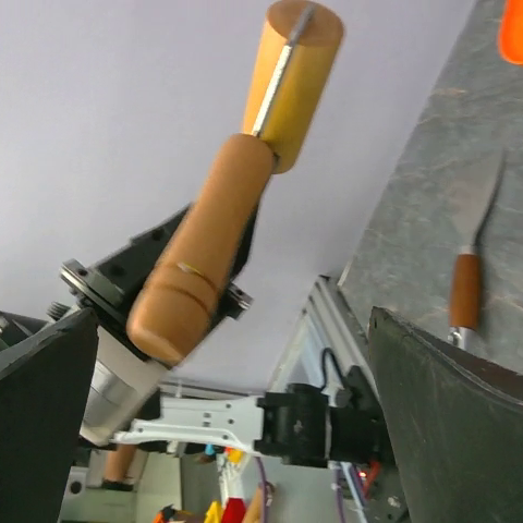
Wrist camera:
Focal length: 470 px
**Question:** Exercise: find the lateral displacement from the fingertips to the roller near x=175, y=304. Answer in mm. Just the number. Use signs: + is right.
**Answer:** -22

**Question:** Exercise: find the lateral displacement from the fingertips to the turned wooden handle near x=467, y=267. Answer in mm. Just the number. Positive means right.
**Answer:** 231

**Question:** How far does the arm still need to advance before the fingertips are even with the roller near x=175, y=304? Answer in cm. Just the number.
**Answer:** 2.2

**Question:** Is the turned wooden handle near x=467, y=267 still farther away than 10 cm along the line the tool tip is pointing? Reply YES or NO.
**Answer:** YES

